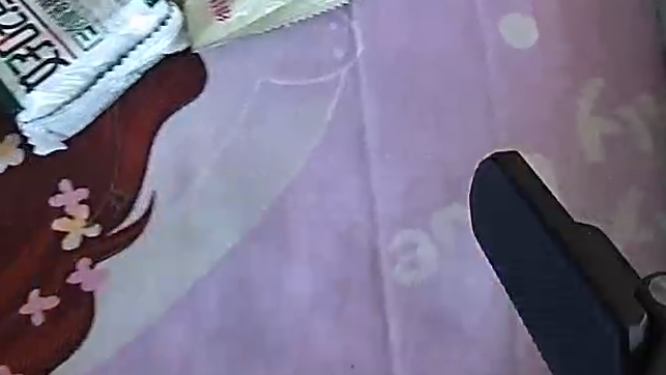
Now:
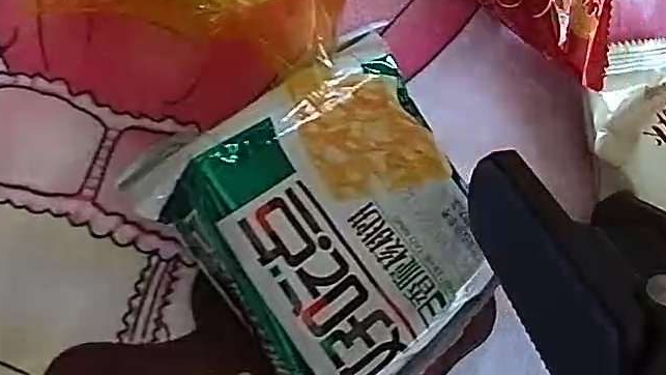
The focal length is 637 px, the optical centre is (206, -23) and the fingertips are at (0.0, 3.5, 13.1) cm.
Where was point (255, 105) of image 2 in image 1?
out of view
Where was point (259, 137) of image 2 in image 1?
out of view
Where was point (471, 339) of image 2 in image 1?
[183, 94]
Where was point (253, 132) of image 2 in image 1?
out of view
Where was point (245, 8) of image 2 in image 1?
out of view
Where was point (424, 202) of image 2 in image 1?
out of view
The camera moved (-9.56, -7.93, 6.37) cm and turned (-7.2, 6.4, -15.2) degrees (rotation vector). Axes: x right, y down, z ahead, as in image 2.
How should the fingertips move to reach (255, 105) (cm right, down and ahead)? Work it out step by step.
Match in image 1: out of view, so can't triangulate
Depth by eye ~ 12.1 cm
Right of the camera = (x - centre x) * depth / focal length = (255 - 206) * 12.1 / 637 = 0.9 cm
Down from the camera = (y - centre y) * depth / focal length = (105 - (-23)) * 12.1 / 637 = 2.4 cm
From the fingertips = (right, down, depth) - fingertips = (0.9, 2.4, 12.1) - (0.0, 3.5, 13.1) = (0.9, -1.1, -1.0) cm
Between the fingers? maybe
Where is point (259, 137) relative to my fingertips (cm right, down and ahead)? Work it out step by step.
Match in image 1: out of view, so can't triangulate
Depth by eye ~ 11.7 cm
Right of the camera = (x - centre x) * depth / focal length = (259 - 206) * 11.7 / 637 = 1.0 cm
Down from the camera = (y - centre y) * depth / focal length = (137 - (-23)) * 11.7 / 637 = 2.9 cm
From the fingertips = (right, down, depth) - fingertips = (1.0, 2.9, 11.7) - (0.0, 3.5, 13.1) = (1.0, -0.6, -1.4) cm
Between the fingers? yes
